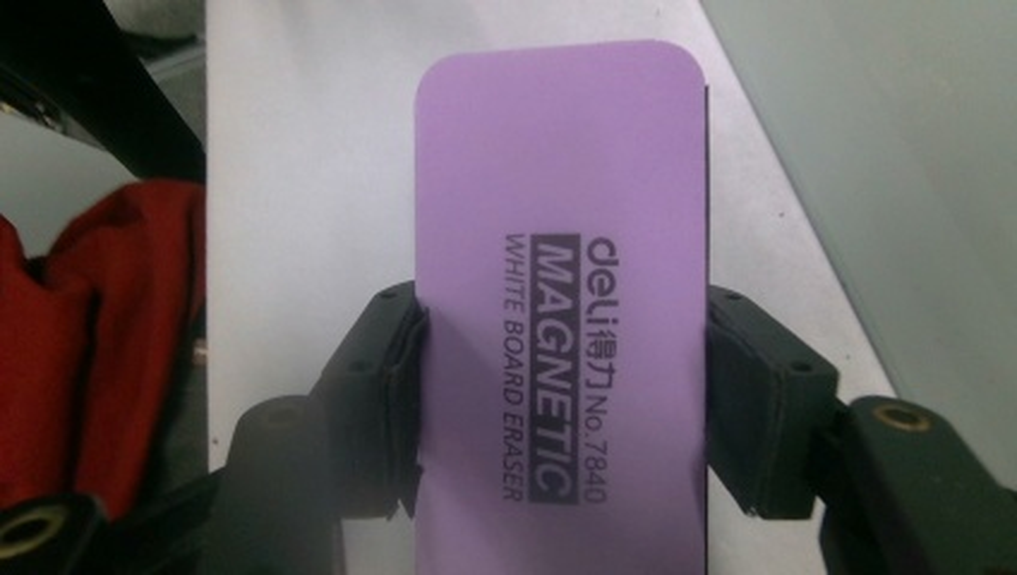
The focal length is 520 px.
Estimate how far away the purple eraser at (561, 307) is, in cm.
8.9
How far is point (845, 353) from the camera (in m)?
0.135
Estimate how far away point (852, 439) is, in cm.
6.4
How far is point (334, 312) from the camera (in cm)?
16.4
